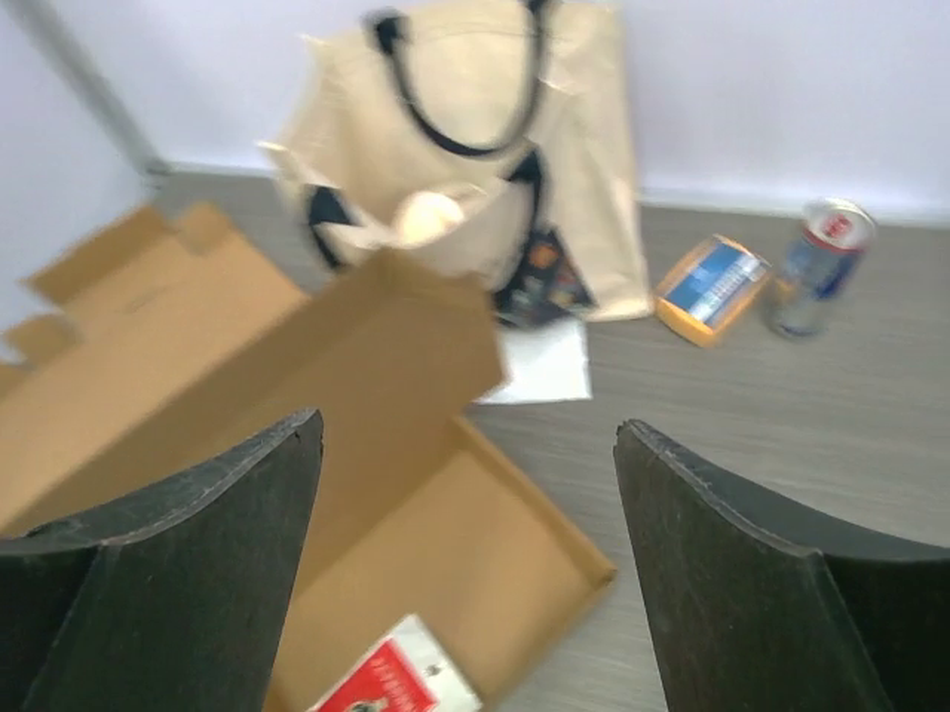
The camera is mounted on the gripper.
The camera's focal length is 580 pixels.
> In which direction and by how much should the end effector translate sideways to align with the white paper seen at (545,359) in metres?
0.071 m to the right.
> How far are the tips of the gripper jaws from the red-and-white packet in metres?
Roughly 0.386 m.
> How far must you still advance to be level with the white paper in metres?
Roughly 0.295 m.
